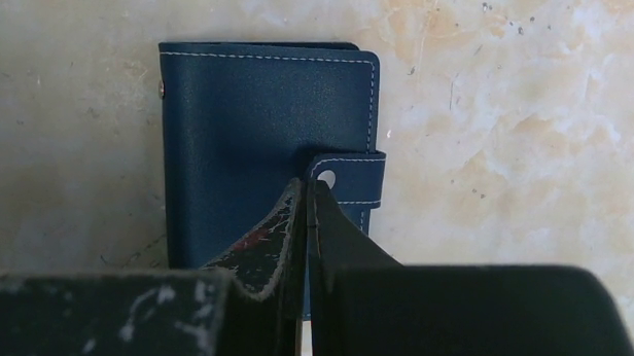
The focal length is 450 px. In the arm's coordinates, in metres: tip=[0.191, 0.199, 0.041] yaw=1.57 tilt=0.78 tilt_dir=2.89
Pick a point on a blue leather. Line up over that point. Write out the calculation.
Blue leather: at (271, 105)
Going straight down, the gripper lands at: (299, 176)
Gap right in the image ≈ -0.010 m
Gap up in the image ≈ 0.027 m
Image right, in the arm's axes = (cos(yaw), sin(yaw)) = (cos(1.57), sin(1.57)) = (0.001, 1.000)
Image up, in the arm's axes = (-sin(yaw), cos(yaw)) = (-1.000, 0.001)
Move = gap right * image right + gap up * image up = -0.010 * (0.001, 1.000) + 0.027 * (-1.000, 0.001) = (-0.027, -0.010) m
New position = tip + move = (0.191, 0.199) + (-0.027, -0.010) = (0.164, 0.189) m
Length of the move = sqrt((-0.027)^2 + (-0.010)^2) = 0.029 m
Lined up before the move (within 0.02 m)? 0.029 >= 0.02, so no
